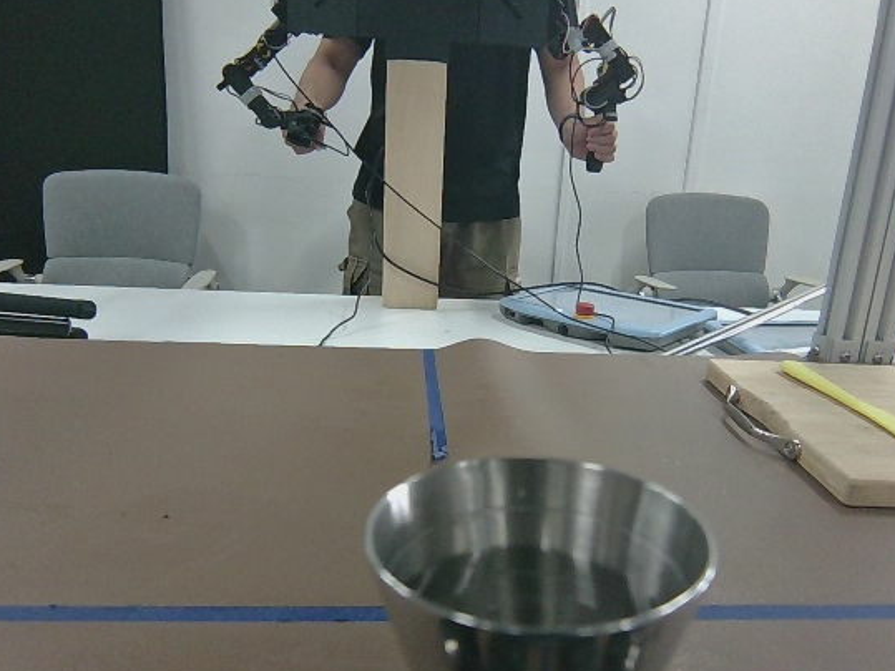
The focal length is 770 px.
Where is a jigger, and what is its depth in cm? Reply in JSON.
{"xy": [540, 595], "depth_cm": 23.9}
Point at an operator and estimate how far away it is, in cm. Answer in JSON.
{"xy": [485, 146], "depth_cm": 156.3}
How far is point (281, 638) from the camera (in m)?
0.309
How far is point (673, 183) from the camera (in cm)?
260.7
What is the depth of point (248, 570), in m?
0.353
